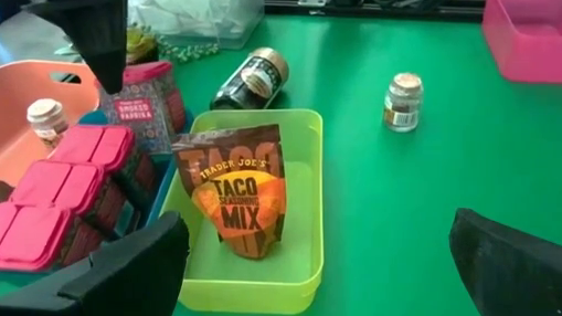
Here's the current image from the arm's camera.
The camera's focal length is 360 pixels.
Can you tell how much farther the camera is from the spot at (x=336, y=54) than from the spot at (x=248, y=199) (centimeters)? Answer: ~28.9 cm
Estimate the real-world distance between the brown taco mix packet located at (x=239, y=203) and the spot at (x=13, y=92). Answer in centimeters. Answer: ~36.4 cm
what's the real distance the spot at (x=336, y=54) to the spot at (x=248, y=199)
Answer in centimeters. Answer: ~36.6 cm
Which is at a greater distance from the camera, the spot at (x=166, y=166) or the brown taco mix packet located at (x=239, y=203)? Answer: the spot at (x=166, y=166)
